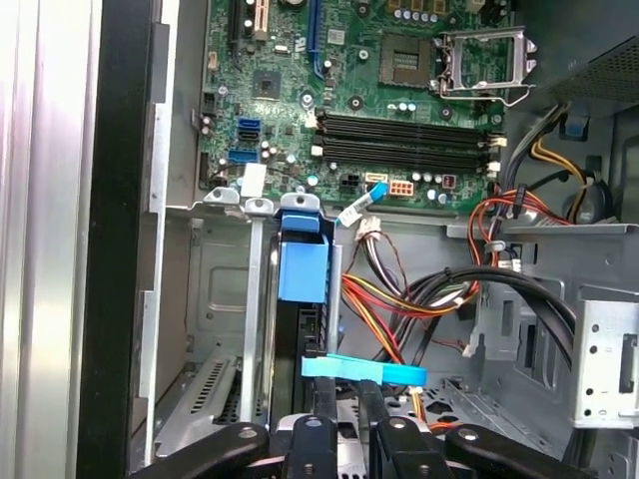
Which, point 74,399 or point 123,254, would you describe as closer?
point 123,254

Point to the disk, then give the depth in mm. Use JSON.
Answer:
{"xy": [301, 268], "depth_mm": 176}

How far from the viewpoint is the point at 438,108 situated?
0.321 metres

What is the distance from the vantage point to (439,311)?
274mm

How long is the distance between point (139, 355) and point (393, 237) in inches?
8.85

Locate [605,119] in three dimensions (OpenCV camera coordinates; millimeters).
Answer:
(251, -111, 343)

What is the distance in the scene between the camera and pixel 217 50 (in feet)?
1.000

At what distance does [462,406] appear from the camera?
296mm

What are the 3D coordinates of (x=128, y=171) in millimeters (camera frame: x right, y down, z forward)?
(-75, -29, 153)

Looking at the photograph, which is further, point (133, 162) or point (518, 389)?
point (518, 389)

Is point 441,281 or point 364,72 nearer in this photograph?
point 441,281

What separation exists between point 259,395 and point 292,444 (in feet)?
0.284

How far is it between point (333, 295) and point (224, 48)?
0.228 metres

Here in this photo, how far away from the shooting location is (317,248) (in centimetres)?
17.6

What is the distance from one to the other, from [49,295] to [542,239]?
379 mm

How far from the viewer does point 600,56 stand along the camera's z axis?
23.7cm

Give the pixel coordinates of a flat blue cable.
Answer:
[363, 370]

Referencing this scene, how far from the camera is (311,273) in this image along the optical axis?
6.94 inches

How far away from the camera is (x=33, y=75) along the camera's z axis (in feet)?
1.025
